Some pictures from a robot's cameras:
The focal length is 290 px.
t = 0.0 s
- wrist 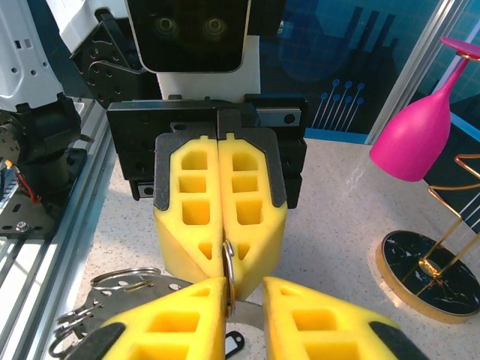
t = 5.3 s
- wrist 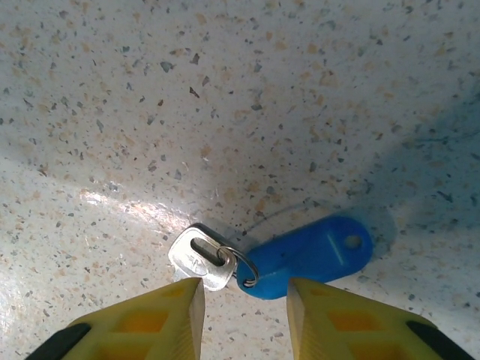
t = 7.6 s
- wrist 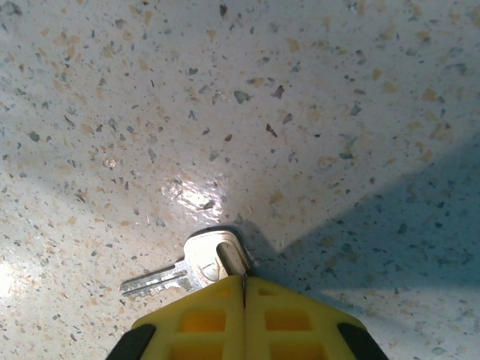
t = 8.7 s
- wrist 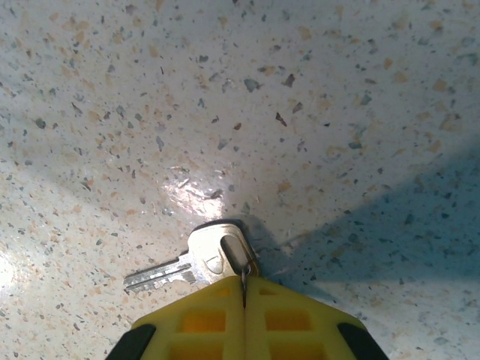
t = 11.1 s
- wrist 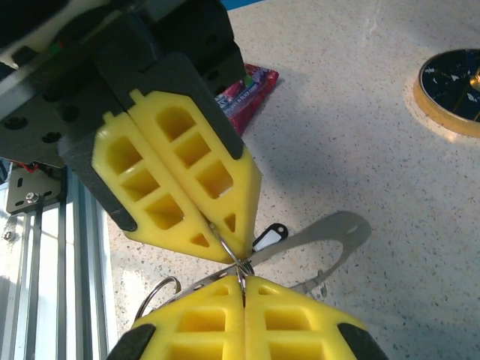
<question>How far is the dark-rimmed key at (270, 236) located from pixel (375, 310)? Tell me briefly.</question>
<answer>About 0.116 meters, straight-line.</answer>
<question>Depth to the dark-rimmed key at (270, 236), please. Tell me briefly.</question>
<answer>Estimated at 0.305 meters.</answer>
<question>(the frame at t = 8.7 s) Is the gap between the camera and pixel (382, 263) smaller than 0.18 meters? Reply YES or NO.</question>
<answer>YES</answer>
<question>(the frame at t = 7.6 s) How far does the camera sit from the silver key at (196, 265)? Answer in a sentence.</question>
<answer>That's 0.098 meters.</answer>
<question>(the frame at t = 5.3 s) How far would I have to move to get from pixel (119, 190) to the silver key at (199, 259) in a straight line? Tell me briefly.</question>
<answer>0.039 meters</answer>
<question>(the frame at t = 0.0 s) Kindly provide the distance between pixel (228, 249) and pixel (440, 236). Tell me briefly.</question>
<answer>Around 0.602 meters.</answer>
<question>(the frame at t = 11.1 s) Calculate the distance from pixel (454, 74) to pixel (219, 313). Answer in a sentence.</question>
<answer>The distance is about 0.460 meters.</answer>
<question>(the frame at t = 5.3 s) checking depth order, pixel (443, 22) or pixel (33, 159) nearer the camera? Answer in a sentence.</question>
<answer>Pixel (443, 22) is nearer the lens.</answer>
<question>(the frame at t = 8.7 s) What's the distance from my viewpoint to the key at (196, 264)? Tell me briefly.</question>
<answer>Maybe 0.100 meters.</answer>
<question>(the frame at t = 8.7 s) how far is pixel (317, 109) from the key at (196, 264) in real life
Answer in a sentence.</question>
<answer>My estimate is 0.063 meters.</answer>
